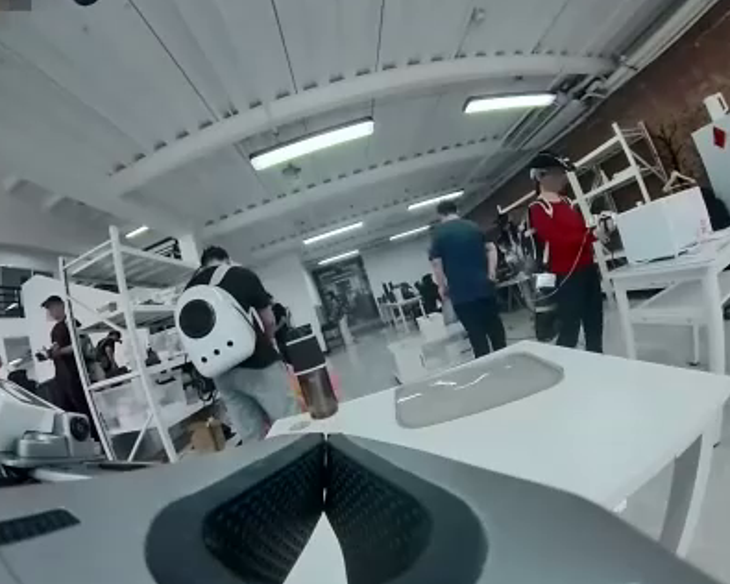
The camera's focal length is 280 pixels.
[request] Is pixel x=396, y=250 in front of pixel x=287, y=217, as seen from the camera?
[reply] No
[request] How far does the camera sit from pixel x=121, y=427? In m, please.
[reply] 1.46 metres
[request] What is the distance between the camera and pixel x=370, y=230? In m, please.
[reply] 5.37 metres
